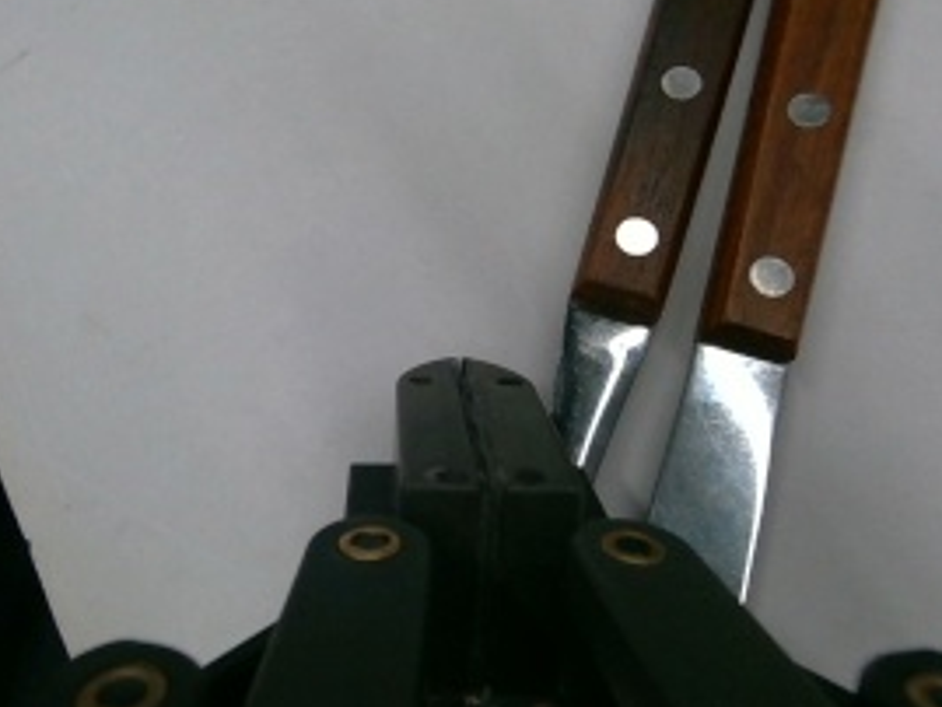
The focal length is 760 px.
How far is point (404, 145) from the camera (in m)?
0.13
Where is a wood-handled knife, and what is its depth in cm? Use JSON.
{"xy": [712, 470], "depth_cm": 10.3}
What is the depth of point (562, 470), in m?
0.07
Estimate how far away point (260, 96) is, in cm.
13.4
